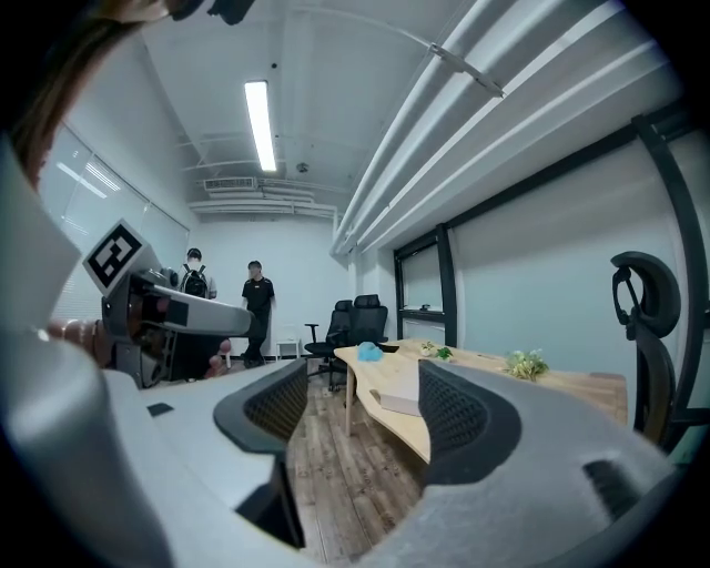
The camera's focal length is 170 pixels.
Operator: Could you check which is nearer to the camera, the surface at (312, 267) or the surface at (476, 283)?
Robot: surface at (476, 283)
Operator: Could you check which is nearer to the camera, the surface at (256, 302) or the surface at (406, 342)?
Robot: surface at (406, 342)
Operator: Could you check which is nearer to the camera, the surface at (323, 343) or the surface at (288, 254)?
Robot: surface at (323, 343)
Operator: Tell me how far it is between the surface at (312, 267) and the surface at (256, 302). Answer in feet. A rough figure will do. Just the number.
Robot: 4
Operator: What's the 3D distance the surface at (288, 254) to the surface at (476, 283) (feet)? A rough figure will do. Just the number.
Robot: 10
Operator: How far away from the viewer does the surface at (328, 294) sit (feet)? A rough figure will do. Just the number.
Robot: 10
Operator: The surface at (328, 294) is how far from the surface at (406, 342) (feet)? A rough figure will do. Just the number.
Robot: 7
